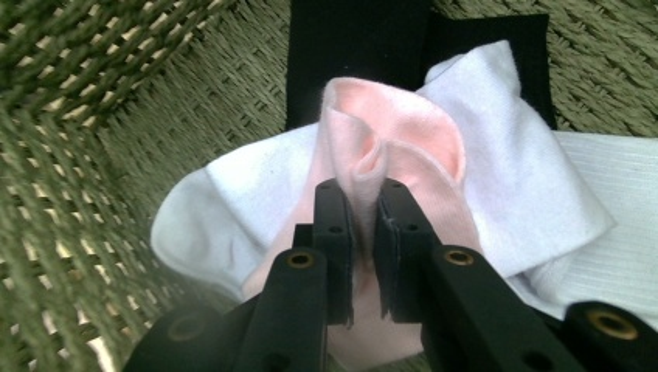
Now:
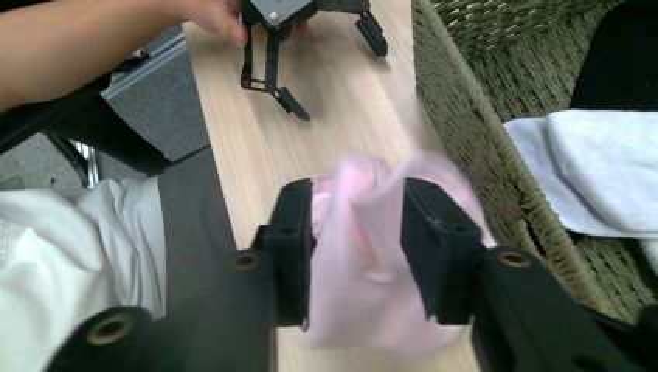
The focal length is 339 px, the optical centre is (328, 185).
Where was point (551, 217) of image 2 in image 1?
out of view
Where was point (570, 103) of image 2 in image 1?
[287, 110]
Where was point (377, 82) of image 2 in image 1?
hidden
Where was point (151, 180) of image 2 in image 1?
out of view
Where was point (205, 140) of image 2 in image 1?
hidden
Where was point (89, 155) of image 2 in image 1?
out of view
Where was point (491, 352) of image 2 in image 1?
on the gripper
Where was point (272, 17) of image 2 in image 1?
out of view
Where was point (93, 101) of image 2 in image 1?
out of view
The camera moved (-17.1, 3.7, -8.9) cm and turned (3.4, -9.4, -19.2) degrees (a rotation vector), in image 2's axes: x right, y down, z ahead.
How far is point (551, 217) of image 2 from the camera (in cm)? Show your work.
Match in image 1: out of view, so can't triangulate
Estimated depth ≈ 15.0 cm
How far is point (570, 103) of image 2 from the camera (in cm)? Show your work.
Match in image 1: (287, 110)
Lens distortion: small
Corrected for the turn = (287, 110) rotated by (-3.4, 9.4, 19.2) degrees = (365, 131)
Disparity in x = 365 - 570 = -205 px
Pixels from centre = 365 - 328 = 37 px
Depth = (focal length * move right - pixels from centre * move ahead) / disparity = (339 * (-17.1) - 37 * (-8.9)) / (-205) = (-5796.9 - (-329.3)) / (-205) = -5467.6 / (-205) = 26.7 cm
